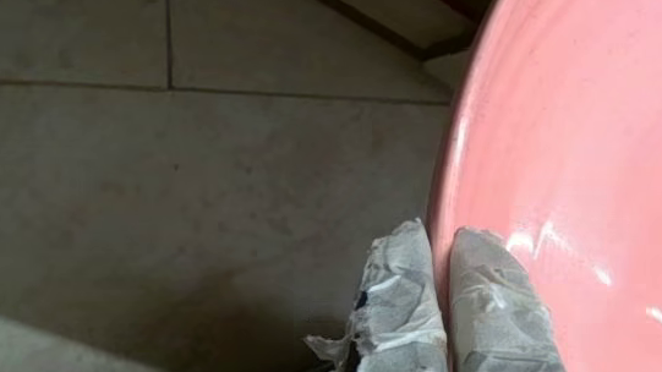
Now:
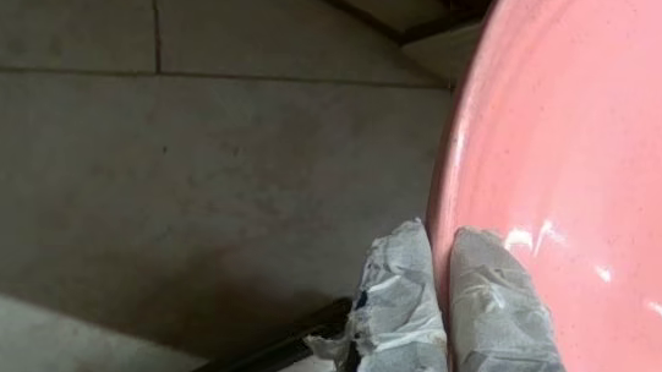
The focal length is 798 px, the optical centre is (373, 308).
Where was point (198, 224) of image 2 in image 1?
[210, 245]
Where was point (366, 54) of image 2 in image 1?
[385, 70]
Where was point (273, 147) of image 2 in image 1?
[288, 166]
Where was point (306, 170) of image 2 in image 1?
[322, 190]
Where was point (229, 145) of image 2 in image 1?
[242, 163]
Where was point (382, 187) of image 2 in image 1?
[400, 208]
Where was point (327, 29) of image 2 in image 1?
[345, 45]
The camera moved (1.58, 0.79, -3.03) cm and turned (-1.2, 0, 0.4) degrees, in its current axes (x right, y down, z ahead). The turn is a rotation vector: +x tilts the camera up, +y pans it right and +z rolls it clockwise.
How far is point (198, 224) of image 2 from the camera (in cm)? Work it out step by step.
Same point in image 1: (210, 245)
Lens distortion: small
With the camera's turn undone = (210, 245) rotated by (1.2, 0, -0.4) degrees = (209, 229)
Disparity in x = 209 - 198 = 11 px
Pixels from centre = 209 - 373 = -164 px
Depth = (focal length · move right - pixels from centre · move ahead) / disparity = (798 · 1.58 - (-164) · (-3.03)) / 11 = (1260.84 - 496.92) / 11 = 763.92 / 11 = 69.4 cm
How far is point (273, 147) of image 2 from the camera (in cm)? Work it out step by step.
Same point in image 1: (288, 166)
Lens distortion: small
With the camera's turn undone = (288, 166) rotated by (1.2, 0, -0.4) degrees = (287, 149)
Disparity in x = 287 - 273 = 14 px
Pixels from centre = 287 - 373 = -86 px
Depth = (focal length · move right - pixels from centre · move ahead) / disparity = (798 · 1.58 - (-86) · (-3.03)) / 14 = (1260.84 - 260.58) / 14 = 1000.26 / 14 = 71.4 cm
